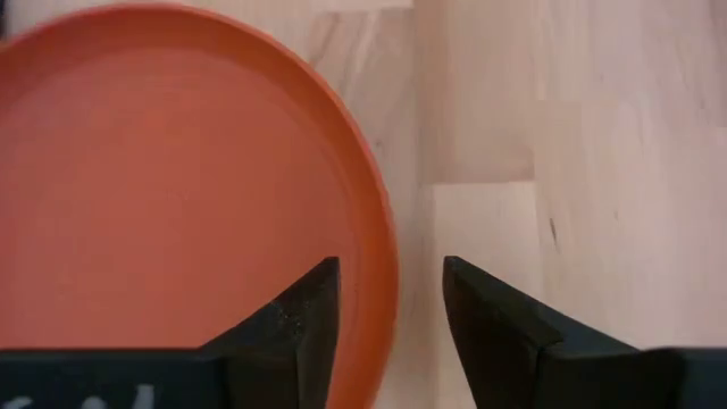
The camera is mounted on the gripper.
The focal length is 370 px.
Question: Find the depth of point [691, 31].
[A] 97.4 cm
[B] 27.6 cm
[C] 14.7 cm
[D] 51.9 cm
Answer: [C] 14.7 cm

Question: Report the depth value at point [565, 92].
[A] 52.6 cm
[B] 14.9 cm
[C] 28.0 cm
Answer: [B] 14.9 cm

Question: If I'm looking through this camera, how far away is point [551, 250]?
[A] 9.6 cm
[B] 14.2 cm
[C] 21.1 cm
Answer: [B] 14.2 cm

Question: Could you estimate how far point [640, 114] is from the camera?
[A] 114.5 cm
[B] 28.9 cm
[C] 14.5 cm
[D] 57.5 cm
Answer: [C] 14.5 cm

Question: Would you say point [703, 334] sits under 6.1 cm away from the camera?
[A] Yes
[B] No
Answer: [B] No

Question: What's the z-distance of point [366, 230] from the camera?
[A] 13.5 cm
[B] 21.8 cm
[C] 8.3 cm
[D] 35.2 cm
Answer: [A] 13.5 cm

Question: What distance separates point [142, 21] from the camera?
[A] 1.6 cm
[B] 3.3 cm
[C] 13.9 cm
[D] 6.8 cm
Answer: [C] 13.9 cm

